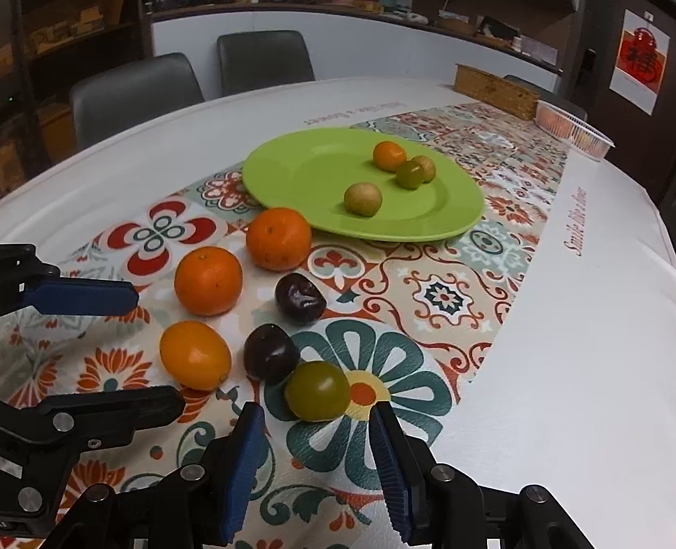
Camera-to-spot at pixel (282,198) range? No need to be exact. Around 10 inches
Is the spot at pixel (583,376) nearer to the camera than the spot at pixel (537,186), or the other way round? The spot at pixel (583,376)
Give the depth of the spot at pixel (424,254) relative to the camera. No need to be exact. Around 9 inches
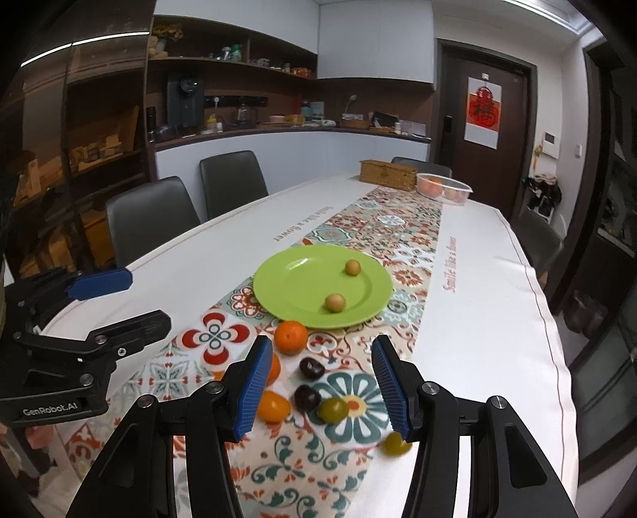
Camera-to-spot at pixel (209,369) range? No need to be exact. Around 10 inches
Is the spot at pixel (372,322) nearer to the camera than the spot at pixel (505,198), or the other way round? The spot at pixel (372,322)
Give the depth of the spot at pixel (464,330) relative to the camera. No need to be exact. Around 12 inches
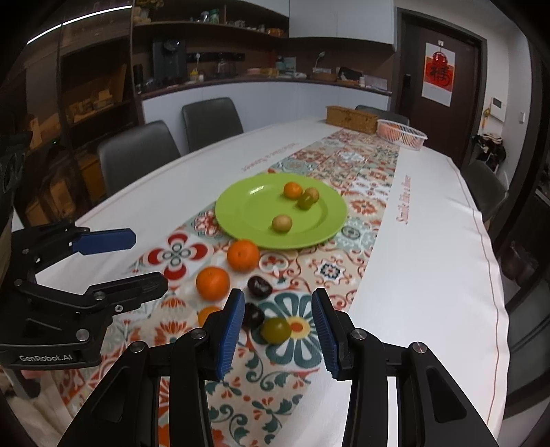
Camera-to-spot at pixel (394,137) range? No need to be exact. Around 31 inches
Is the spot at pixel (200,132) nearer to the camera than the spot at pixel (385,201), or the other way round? The spot at pixel (385,201)
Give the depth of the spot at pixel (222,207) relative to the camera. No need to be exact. Around 13 inches
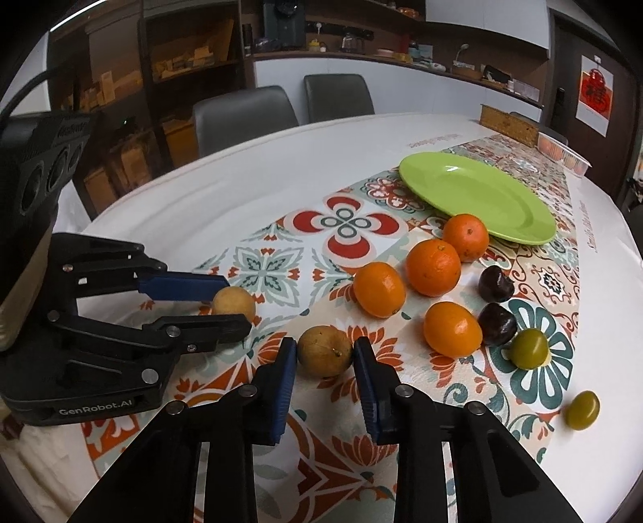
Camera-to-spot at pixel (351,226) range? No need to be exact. Around 9 inches
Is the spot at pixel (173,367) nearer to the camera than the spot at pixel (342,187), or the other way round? The spot at pixel (173,367)
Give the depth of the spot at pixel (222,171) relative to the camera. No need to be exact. Around 13 inches
